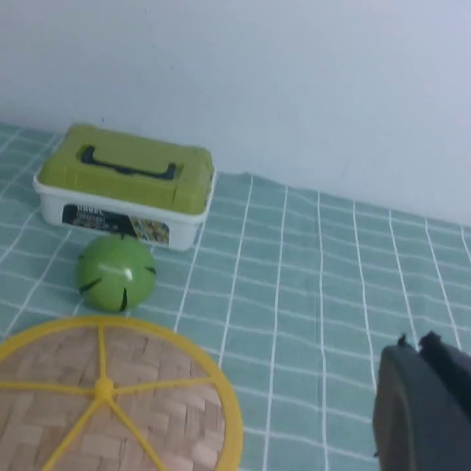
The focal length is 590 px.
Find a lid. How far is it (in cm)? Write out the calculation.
Pixel: (110, 164)
Opposite edges: (55, 153), (210, 184)
Span in pixels = √((210 − 55)² + (184 − 153)²) = 158 px
True span ≈ 16.5 cm
Distance = focal length × true span / span in pixels = 590 × 16.5 / 158 = 61.6 cm
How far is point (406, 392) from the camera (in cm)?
9.8
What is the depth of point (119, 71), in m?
0.74
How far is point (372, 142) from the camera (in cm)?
72.5
